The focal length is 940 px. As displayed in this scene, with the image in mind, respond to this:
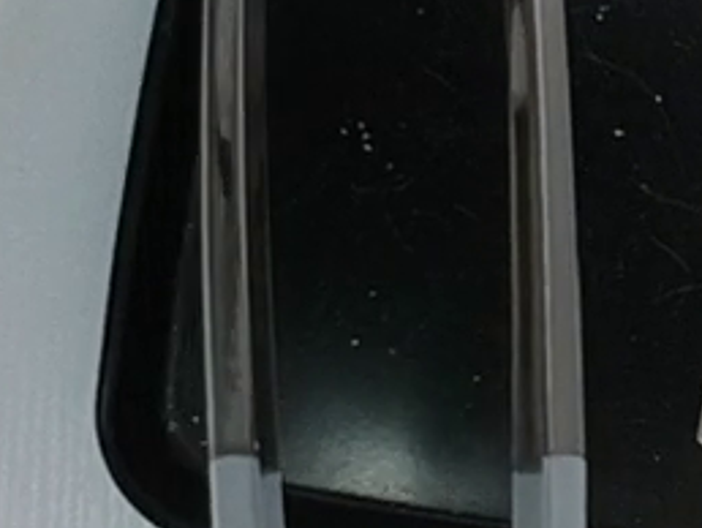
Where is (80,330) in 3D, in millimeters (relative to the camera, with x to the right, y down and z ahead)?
(-88, 22, 296)

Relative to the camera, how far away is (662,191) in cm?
28.1

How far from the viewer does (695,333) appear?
28.3 centimetres

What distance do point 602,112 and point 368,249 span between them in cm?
8.4

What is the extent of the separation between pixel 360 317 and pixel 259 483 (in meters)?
0.211

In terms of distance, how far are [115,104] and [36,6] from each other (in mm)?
45

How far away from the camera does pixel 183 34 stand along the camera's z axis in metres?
0.271

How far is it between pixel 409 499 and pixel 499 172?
10.7 cm

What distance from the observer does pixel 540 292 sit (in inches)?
3.25

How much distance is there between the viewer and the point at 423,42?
11.14 inches

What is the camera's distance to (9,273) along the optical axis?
11.70 inches

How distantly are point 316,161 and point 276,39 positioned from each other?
0.041m

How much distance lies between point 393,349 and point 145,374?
0.077m

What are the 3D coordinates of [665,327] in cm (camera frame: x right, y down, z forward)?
(9.9, 2.1, 28.3)

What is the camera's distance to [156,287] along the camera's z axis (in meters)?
0.284

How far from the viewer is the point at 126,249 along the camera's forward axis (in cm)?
26.9

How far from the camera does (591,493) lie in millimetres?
288

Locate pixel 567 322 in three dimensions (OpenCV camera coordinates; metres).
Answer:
(0.019, 0.005, 0.081)
